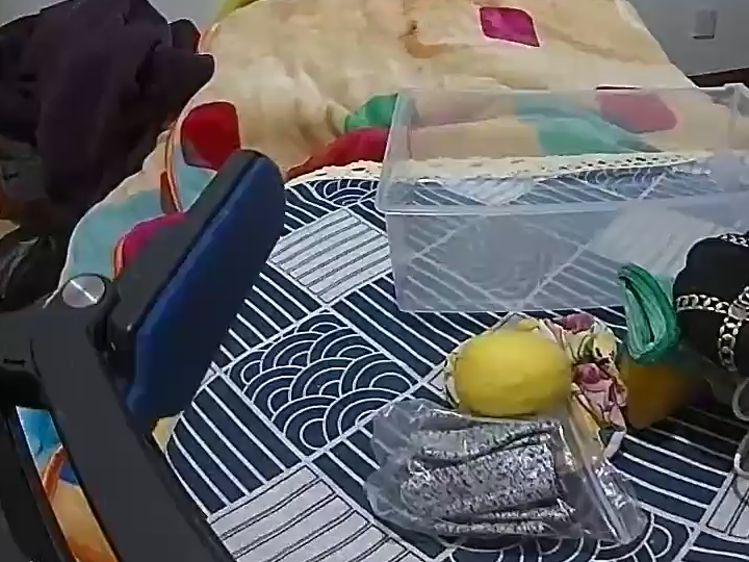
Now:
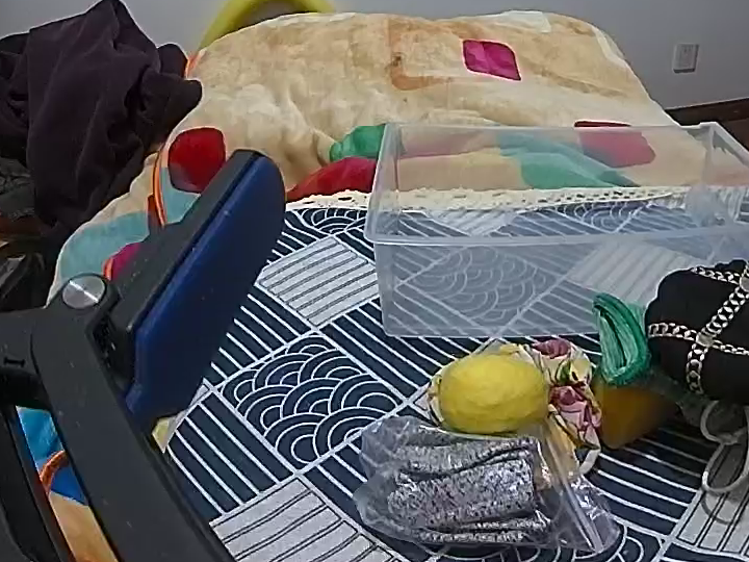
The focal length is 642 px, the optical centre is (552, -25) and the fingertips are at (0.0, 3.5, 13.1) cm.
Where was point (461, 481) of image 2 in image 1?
[478, 468]
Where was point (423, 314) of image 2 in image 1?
[439, 288]
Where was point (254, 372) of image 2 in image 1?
[262, 352]
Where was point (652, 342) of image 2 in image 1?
[681, 316]
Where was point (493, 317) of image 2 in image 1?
[512, 290]
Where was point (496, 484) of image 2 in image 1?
[515, 471]
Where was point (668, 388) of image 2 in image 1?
[698, 365]
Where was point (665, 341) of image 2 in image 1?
[695, 315]
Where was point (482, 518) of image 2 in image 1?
[500, 508]
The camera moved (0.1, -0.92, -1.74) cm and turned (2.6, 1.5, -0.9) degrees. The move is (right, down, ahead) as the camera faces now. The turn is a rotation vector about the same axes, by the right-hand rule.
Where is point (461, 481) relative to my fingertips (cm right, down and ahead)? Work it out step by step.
Match in image 1: (478, 468)
Lens distortion: too large to triangulate
Depth ≈ 19.2 cm
Right of the camera ≈ -3.6 cm
Down from the camera ≈ 19.8 cm
From the fingertips = (right, down, depth) − fingertips = (-3.6, 19.8, 19.2) − (0.0, 3.5, 13.1) = (-3.6, 16.3, 6.1) cm
Between the fingers? no
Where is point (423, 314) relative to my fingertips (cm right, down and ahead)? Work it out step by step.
Match in image 1: (439, 288)
Lens distortion: too large to triangulate
Depth ≈ 31.2 cm
Right of the camera ≈ -7.0 cm
Down from the camera ≈ 18.6 cm
From the fingertips = (right, down, depth) − fingertips = (-7.0, 18.6, 31.2) − (0.0, 3.5, 13.1) = (-7.0, 15.1, 18.1) cm
Between the fingers? no
